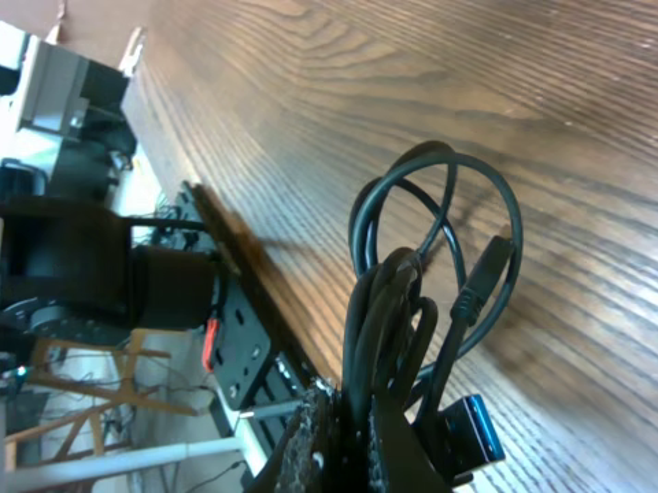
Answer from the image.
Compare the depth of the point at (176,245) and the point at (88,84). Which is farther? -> The point at (88,84).
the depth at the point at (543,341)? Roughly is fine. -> Approximately 19 cm.
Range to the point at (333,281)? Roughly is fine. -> Approximately 30 cm.
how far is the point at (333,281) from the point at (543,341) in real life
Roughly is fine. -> Approximately 15 cm.
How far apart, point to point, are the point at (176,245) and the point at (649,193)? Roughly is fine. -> Approximately 37 cm.
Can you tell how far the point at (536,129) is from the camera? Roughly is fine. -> Approximately 21 cm.
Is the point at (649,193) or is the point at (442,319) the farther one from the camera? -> The point at (442,319).
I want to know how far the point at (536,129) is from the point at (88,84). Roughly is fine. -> Approximately 385 cm.
